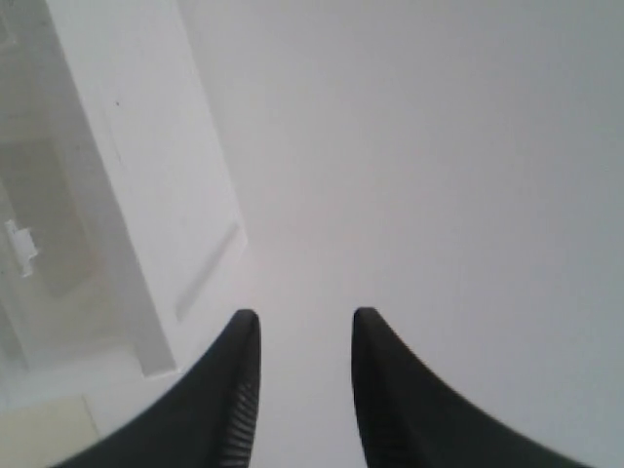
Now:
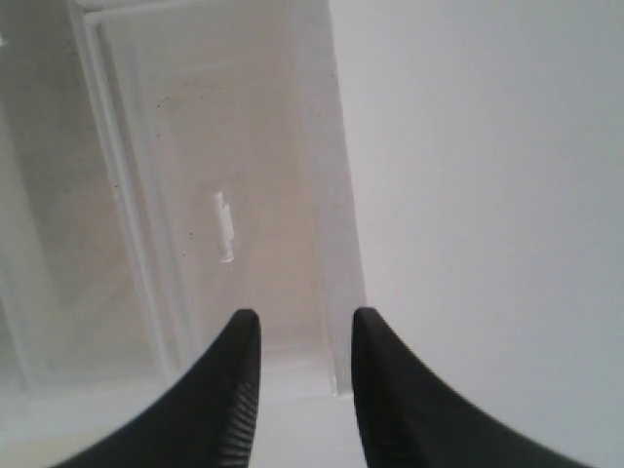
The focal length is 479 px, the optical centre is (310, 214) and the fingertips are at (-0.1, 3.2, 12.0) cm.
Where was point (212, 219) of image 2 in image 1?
[7, 243]
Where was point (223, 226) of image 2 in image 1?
[17, 247]
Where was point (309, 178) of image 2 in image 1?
[79, 200]
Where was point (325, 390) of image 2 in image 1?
[134, 373]
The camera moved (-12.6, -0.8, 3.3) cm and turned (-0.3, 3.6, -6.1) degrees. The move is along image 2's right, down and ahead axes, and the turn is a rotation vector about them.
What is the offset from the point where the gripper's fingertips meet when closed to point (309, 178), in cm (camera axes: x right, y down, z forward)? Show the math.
Match in image 1: (79, 200)
Lens distortion: small
Corrected for the turn = (79, 200) rotated by (0.3, -3.6, 6.1) degrees = (44, 170)
Shift in x = 44 - 309 = -265 px
Pixels from centre = 44 - 310 = -266 px
Depth = (focal length * move right - pixels from centre * move ahead) / shift = (479 * (-12.6) - (-266) * 3.3) / (-265) = (-6035.4 - (-877.8)) / (-265) = -5157.6 / (-265) = 19.5 cm
Right of the camera = (x - centre x) * depth / focal length = (309 - 310) * 19.5 / 479 = 0.0 cm
Down from the camera = (y - centre y) * depth / focal length = (178 - 214) * 19.5 / 479 = -1.5 cm
Offset = (right, down, depth) - fingertips = (0.0, -1.5, 19.5) - (-0.1, 3.2, 12.0) = (0.1, -4.7, 7.5) cm
If I closed now, would that point be between the fingertips? no
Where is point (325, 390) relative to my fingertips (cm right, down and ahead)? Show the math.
Match in image 1: (134, 373)
Lens distortion: small
Corrected for the turn = (134, 373) rotated by (0.3, -3.6, 6.1) degrees = (83, 353)
Shift in x = 83 - 325 = -242 px
Pixels from centre = 83 - 310 = -227 px
Depth = (focal length * move right - pixels from centre * move ahead) / shift = (479 * (-12.6) - (-227) * 3.3) / (-242) = (-6035.4 - (-749.1)) / (-242) = -5286.3 / (-242) = 21.8 cm
Right of the camera = (x - centre x) * depth / focal length = (325 - 310) * 21.8 / 479 = 0.7 cm
Down from the camera = (y - centre y) * depth / focal length = (390 - 214) * 21.8 / 479 = 8.0 cm
Offset = (right, down, depth) - fingertips = (0.7, 8.0, 21.8) - (-0.1, 3.2, 12.0) = (0.8, 4.8, 9.8) cm
If I closed now, would that point be between the fingertips? no
